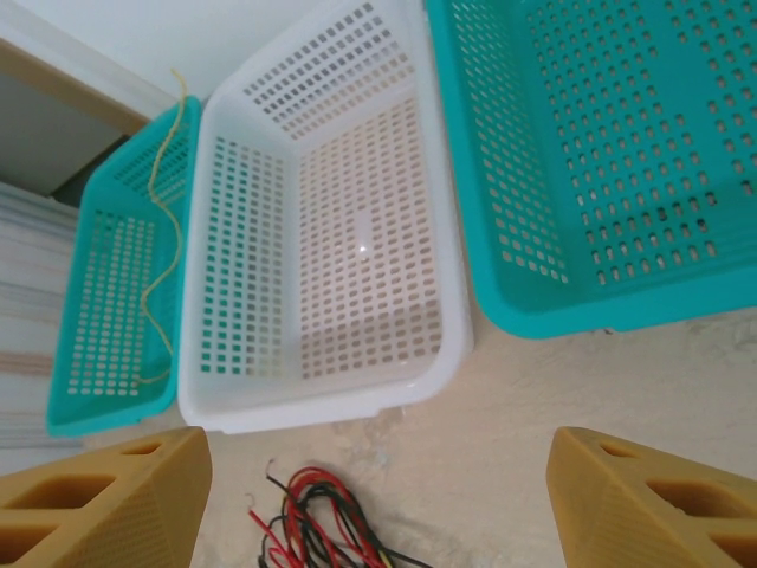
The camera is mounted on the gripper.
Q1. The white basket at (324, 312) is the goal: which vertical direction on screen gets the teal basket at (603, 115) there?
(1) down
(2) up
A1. 1

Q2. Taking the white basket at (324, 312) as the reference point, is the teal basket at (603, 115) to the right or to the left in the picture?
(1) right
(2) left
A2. 1

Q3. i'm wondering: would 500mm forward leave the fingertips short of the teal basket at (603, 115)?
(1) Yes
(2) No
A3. 2

